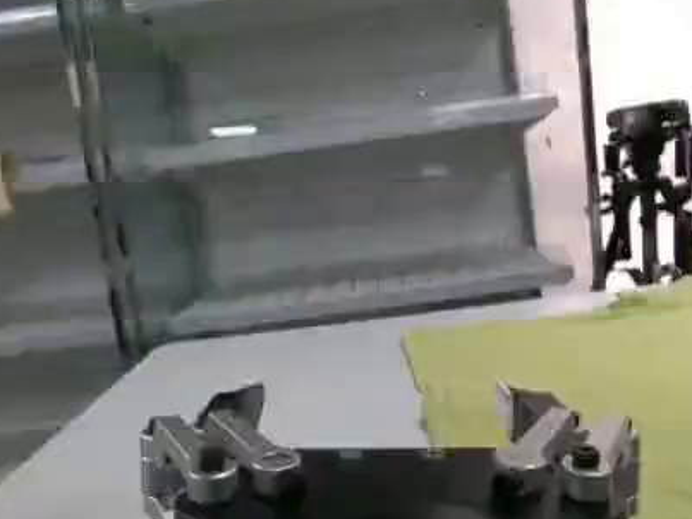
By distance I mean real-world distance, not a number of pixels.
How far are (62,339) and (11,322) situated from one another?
0.281 m

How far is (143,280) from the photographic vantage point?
119.9 centimetres

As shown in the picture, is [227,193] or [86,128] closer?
[86,128]

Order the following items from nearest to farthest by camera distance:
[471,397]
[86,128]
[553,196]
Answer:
[471,397] < [86,128] < [553,196]

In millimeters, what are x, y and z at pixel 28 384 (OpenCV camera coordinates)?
(-919, 360, 1632)

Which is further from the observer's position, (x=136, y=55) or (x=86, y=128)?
(x=136, y=55)

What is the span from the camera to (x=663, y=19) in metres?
1.709

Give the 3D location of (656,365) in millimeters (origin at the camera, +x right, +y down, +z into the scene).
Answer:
(286, 97, 518)

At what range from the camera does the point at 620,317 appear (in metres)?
0.662

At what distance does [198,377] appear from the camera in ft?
2.180

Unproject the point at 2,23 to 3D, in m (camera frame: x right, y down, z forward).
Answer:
(-0.754, -0.518, 1.233)

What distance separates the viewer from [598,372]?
1.715ft

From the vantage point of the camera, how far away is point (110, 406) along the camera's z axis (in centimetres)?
61.0

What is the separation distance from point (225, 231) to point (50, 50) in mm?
621

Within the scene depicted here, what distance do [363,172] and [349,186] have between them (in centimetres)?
5.3

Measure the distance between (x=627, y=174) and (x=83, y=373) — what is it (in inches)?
61.61

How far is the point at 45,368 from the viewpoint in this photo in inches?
63.90

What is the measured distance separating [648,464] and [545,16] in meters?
1.275

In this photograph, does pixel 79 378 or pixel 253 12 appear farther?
pixel 79 378

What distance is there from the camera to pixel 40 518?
40.8cm

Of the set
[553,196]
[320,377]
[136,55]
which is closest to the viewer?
[320,377]

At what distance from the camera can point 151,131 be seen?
137.8cm

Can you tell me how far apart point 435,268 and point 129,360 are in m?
0.727
